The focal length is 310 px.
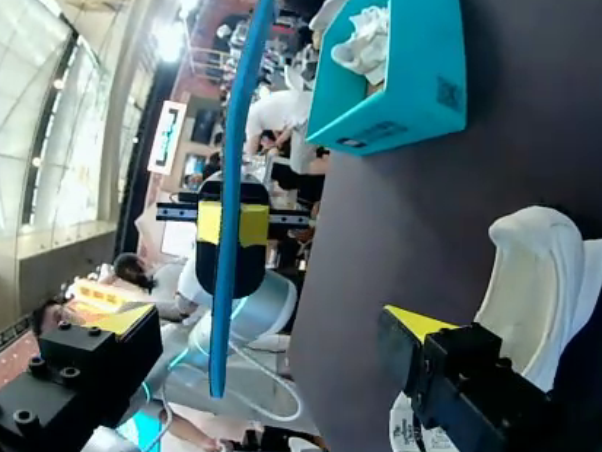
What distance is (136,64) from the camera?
5362mm

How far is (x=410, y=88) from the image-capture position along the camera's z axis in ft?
1.11

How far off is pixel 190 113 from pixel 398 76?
715.6 cm

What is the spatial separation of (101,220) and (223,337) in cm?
793.2

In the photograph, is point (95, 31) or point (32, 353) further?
point (95, 31)

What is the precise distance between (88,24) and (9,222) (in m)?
4.30

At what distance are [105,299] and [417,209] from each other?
5.26m

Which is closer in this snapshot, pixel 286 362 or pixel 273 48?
pixel 286 362

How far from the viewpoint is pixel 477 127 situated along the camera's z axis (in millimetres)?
351

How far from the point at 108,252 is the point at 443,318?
26.633 feet

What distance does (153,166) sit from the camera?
6.66m

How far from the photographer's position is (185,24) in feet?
17.39

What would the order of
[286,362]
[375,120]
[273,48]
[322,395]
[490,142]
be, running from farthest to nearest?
[273,48] → [286,362] → [322,395] → [375,120] → [490,142]

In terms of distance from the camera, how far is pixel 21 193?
12.673ft

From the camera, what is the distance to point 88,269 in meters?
6.00

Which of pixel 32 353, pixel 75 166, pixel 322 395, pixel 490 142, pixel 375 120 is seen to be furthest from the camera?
pixel 75 166

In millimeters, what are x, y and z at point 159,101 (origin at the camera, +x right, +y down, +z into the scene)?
(-3323, -2934, 6283)

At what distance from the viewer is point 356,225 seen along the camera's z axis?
2.236ft

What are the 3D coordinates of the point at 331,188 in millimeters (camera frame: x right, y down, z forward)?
(88, -105, 871)

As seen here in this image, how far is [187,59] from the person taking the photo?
231.53 inches

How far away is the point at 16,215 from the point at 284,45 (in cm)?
566.4

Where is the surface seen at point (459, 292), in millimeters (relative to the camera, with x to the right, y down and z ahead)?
(202, 87, 347)
